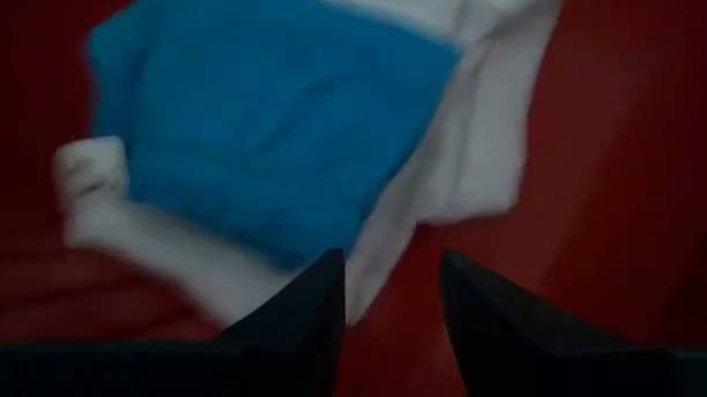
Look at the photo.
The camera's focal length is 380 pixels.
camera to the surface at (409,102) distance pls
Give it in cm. 21.7cm
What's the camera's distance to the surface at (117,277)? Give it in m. 0.246m
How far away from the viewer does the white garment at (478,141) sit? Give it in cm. 24.4cm
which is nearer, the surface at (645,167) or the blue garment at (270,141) the blue garment at (270,141)
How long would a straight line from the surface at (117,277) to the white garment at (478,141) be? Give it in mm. 255mm
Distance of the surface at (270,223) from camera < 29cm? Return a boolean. true
